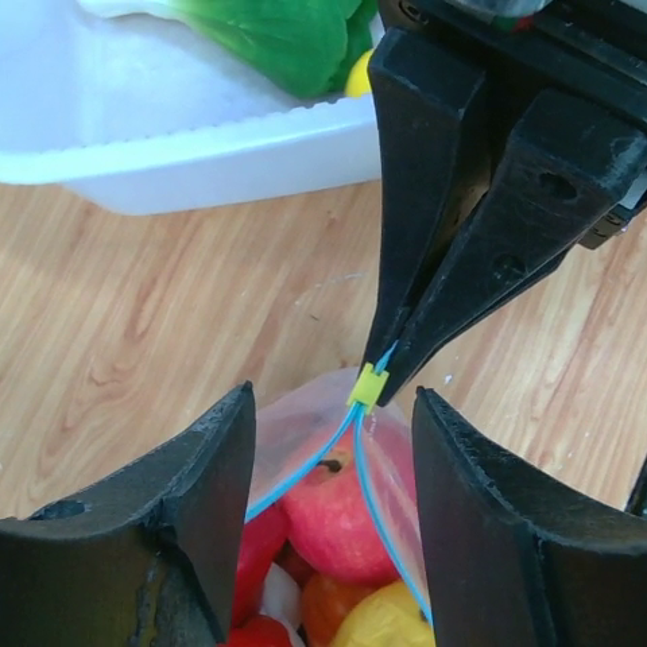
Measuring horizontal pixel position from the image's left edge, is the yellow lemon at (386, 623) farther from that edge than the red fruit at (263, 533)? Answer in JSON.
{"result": "yes"}
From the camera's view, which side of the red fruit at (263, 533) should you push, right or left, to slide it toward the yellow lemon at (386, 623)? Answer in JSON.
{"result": "left"}
